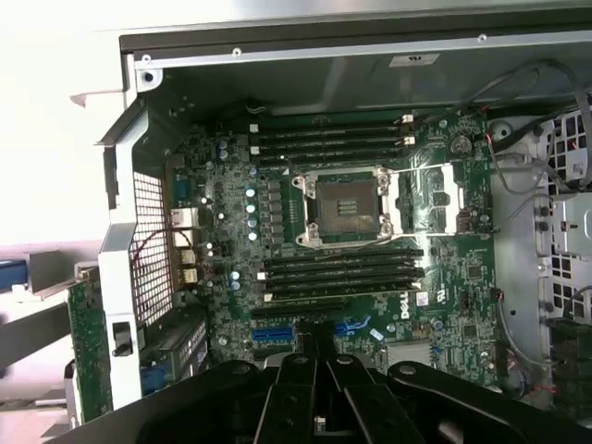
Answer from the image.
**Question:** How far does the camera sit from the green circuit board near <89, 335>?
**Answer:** Somewhere near 304 mm.

